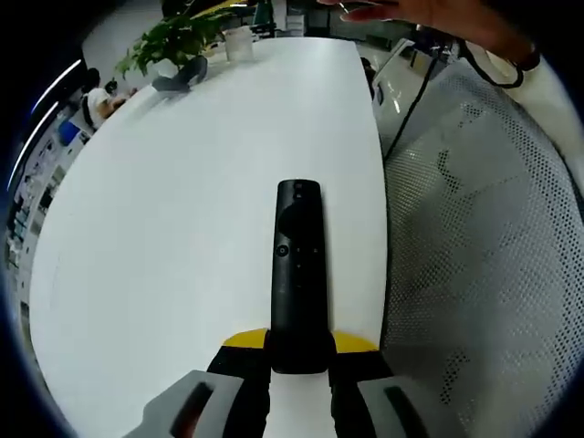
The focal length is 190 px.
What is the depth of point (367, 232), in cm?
15.8
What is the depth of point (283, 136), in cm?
21.4
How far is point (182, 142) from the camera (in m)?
0.223
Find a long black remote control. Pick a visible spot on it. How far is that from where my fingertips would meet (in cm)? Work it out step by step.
Where the fingertips would meet: at (297, 308), depth ≈ 12.4 cm
Long black remote control: at (301, 342), depth ≈ 10.3 cm
Forward = object depth - fingertip depth = 10.3 - 12.4 = -2.1 cm
Right of the fingertips ≈ 0.3 cm
Down from the fingertips ≈ 1.4 cm
Straight-line distance = √(forward² + right² + down²) = √((-2.1)² + 0.3² + 1.4²) = 2.5 cm
